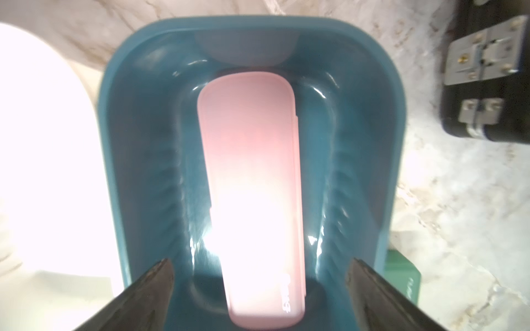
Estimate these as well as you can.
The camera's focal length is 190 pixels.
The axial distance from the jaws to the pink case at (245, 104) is 7.6cm.
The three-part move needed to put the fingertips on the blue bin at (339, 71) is 4.9cm right, 8.4cm up and 6.7cm forward.
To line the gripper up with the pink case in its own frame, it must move 6.4cm up.
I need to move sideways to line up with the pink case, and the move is 1.2cm left.
